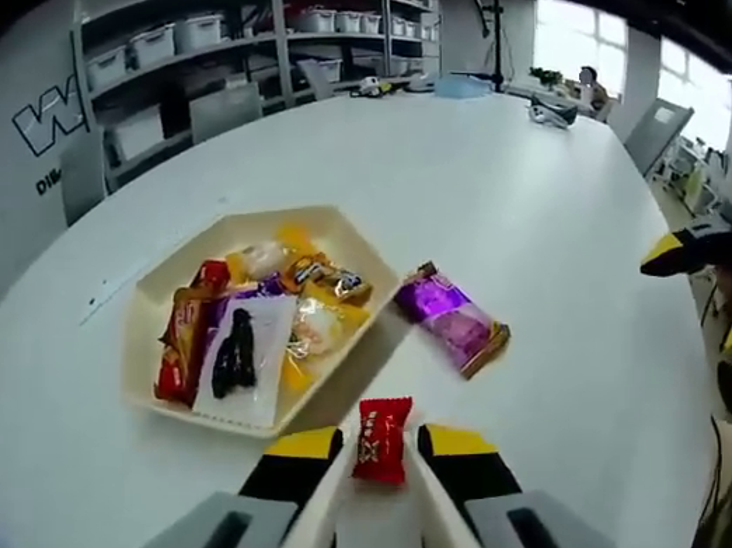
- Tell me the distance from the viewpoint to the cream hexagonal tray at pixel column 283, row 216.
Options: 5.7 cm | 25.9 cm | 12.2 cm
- 25.9 cm
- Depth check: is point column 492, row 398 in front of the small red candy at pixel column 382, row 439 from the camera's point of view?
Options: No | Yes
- No
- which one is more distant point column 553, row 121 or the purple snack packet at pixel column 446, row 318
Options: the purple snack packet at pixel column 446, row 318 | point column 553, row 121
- point column 553, row 121
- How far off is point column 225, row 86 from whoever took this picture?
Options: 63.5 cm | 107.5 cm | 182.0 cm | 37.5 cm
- 182.0 cm
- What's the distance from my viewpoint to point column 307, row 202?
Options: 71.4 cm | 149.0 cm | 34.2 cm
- 34.2 cm
